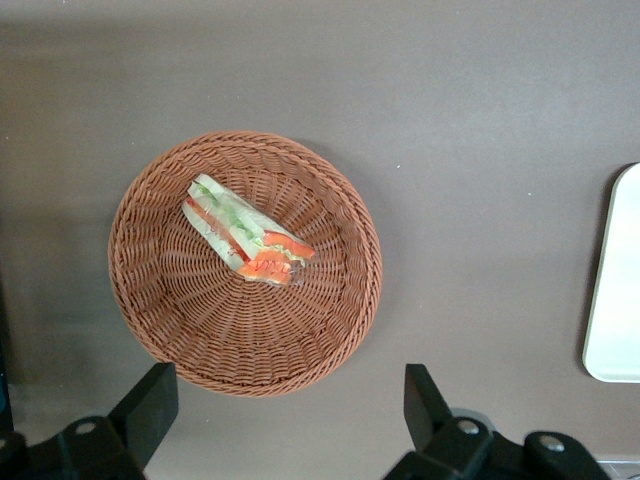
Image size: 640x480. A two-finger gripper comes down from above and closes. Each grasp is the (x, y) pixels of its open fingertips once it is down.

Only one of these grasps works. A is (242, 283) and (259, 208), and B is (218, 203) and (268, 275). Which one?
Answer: A

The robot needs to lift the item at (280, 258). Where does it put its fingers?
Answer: [[218, 271], [270, 207]]

